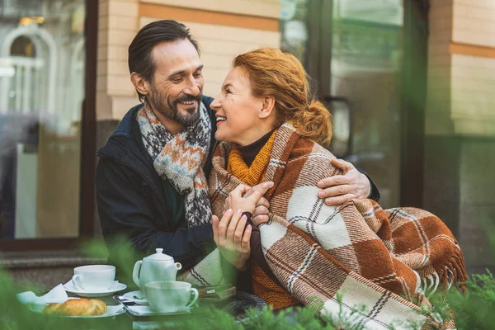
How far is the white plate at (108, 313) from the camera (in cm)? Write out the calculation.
Edges: (59, 316), (124, 310)
True span ≈ 15.9 cm
Span in pixels = sqrt((124 - 59)^2 + (316 - 310)^2) = 65 px
Focal length ≈ 700 px
Depth = focal length * true span / span in pixels = 700 * 15.9 / 65 = 171.2 cm
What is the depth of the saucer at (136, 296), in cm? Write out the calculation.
Edges: (123, 294), (147, 303)
True span ≈ 7.3 cm
Span in pixels = sqrt((147 - 123)^2 + (303 - 294)^2) = 26 px
Depth = focal length * true span / span in pixels = 700 * 7.3 / 26 = 196.5 cm
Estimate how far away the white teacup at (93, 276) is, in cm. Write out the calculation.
Edges: (72, 278), (115, 278)
True span ≈ 12.8 cm
Span in pixels = 115 - 72 = 43 px
Depth = focal length * true span / span in pixels = 700 * 12.8 / 43 = 208.4 cm
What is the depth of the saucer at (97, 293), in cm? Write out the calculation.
Edges: (63, 287), (126, 287)
True span ≈ 18.5 cm
Span in pixels = 126 - 63 = 63 px
Depth = focal length * true span / span in pixels = 700 * 18.5 / 63 = 205.6 cm
